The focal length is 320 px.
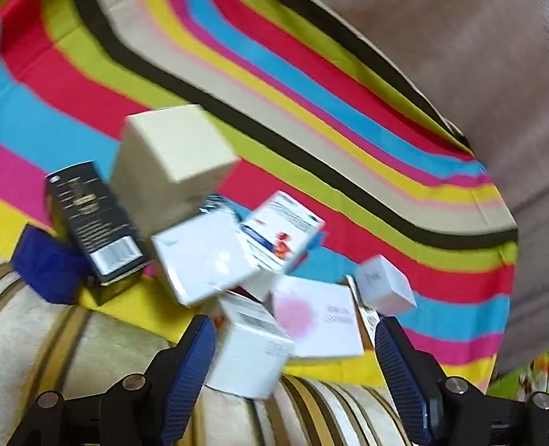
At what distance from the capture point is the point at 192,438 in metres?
0.113

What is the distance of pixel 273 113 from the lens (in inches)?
17.21

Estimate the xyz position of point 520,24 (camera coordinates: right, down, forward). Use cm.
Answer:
(50.9, -43.2, 41.4)

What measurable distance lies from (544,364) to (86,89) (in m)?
1.021

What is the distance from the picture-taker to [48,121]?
0.214 m

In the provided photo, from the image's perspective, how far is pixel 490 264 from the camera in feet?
1.557

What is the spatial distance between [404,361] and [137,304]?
173mm

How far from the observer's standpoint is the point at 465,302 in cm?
44.1

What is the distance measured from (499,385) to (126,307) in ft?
2.896

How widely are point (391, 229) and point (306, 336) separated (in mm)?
300

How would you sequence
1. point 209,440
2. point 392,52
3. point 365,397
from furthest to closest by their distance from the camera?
point 392,52, point 365,397, point 209,440

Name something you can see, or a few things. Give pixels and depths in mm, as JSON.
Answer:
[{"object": "small boxes", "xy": [217, 262], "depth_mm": 151}]

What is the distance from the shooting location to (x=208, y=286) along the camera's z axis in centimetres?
14.7

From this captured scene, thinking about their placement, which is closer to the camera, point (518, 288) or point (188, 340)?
point (188, 340)

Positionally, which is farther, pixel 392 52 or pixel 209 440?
pixel 392 52

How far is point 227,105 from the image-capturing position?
0.380m

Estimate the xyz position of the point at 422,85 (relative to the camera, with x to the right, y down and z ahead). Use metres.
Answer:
(0.338, -0.323, 0.628)

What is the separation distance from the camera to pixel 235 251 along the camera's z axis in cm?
15.5
